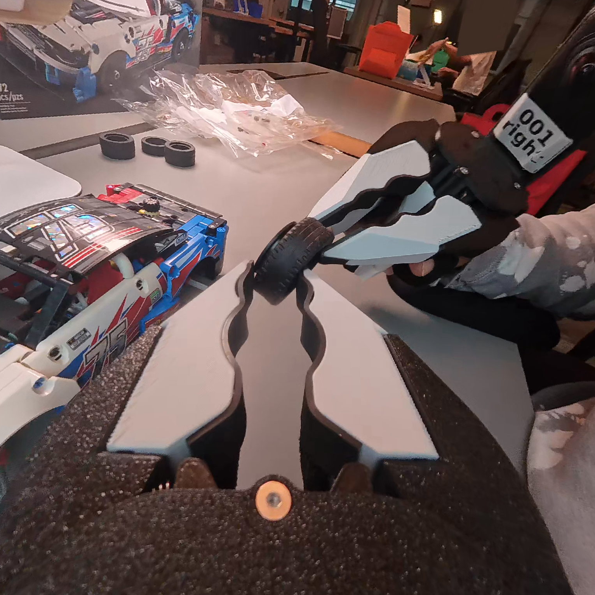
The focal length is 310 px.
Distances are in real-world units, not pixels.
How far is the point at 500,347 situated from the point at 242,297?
0.973 feet

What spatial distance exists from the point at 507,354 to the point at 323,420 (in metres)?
0.306

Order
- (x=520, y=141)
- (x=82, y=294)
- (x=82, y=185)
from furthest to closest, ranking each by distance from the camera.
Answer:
(x=82, y=185)
(x=520, y=141)
(x=82, y=294)

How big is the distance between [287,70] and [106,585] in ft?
4.932

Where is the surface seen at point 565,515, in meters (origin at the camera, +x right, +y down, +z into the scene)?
(0.144, 0.120, 0.183)

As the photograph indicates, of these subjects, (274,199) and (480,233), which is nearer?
(480,233)

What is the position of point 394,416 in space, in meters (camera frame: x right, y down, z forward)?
(0.021, 0.027, 0.072)

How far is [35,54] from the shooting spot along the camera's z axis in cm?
41.0

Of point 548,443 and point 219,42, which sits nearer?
point 548,443

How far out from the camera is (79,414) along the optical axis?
66 millimetres

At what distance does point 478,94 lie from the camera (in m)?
2.930

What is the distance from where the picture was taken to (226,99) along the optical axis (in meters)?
0.560

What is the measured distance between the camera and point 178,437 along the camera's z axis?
0.207 ft

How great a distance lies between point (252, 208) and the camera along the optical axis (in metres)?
0.402

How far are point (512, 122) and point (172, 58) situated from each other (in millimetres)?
626

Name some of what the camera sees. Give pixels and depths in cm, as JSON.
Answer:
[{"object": "grey table", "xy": [305, 185], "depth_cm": 49.7}, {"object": "small black toy tyre", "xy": [294, 249], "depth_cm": 12.9}]

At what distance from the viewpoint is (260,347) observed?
0.789 feet

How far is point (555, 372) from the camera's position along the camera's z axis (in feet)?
1.242
